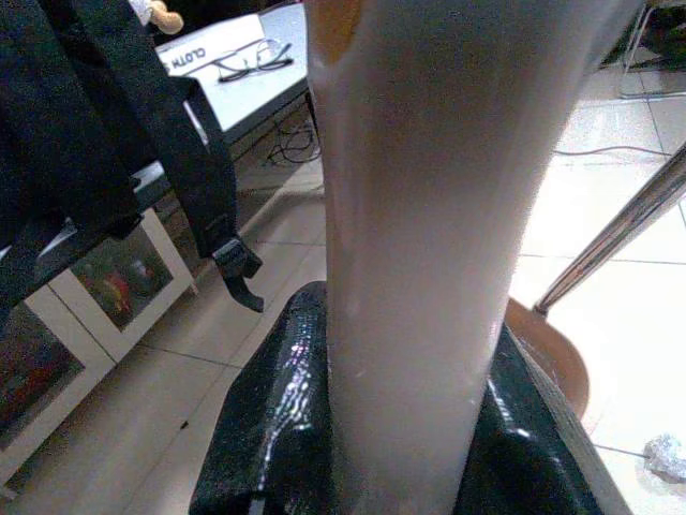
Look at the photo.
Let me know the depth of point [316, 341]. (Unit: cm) 6.5 centimeters
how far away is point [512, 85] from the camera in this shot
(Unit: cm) 4.9 centimeters
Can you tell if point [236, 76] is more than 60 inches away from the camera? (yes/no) No
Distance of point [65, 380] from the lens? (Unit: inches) 41.1 inches
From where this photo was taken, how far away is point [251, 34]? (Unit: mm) 974 millimeters
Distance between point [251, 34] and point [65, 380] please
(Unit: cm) 92.3 centimeters
